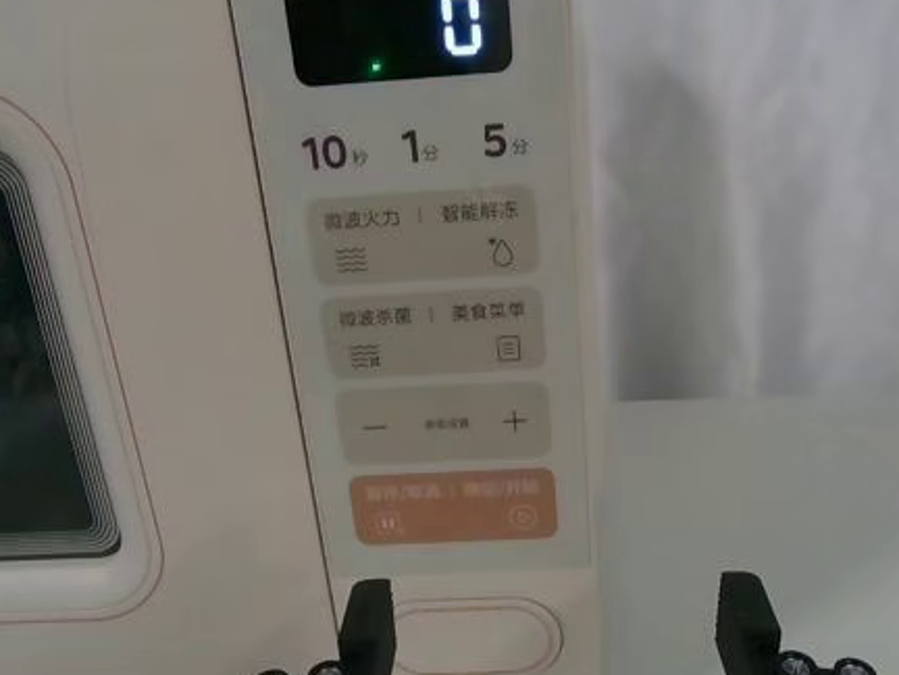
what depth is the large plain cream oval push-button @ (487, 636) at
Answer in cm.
approximately 25.0 centimeters
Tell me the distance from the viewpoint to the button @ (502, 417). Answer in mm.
approximately 225 millimeters
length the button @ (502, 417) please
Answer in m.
approximately 0.058 meters
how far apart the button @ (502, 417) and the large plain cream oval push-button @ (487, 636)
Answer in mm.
approximately 74 millimeters
